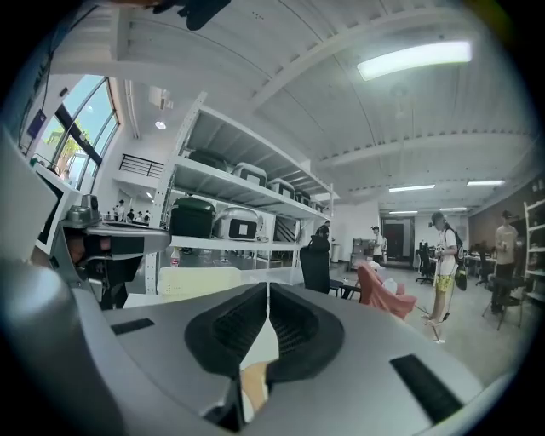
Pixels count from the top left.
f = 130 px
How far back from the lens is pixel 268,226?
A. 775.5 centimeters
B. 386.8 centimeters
B.
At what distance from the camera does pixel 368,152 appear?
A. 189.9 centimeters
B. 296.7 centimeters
A.
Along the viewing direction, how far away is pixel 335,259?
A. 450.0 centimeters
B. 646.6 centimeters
A.
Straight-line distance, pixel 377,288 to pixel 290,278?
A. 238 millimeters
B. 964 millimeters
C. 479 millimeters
B.
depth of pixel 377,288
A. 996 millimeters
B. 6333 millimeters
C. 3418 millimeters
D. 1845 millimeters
A.
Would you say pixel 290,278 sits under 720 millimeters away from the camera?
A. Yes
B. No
B.
